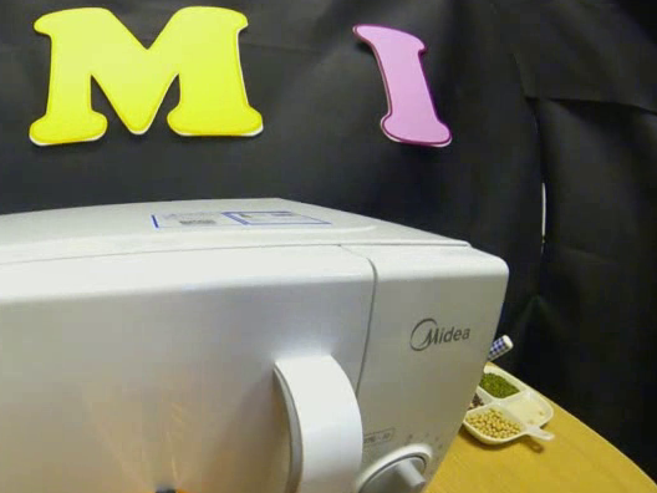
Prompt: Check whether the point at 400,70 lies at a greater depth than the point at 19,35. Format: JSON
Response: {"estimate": true}

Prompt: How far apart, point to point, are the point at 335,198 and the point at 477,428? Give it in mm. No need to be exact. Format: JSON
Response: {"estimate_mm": 476}

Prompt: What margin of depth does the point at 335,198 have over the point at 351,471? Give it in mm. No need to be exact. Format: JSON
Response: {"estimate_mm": 600}

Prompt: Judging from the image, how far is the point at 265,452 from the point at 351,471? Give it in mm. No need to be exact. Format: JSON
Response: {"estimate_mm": 35}

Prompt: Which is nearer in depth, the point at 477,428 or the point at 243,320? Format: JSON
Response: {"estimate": "point at 243,320"}

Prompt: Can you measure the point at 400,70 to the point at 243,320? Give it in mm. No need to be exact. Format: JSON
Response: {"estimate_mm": 800}

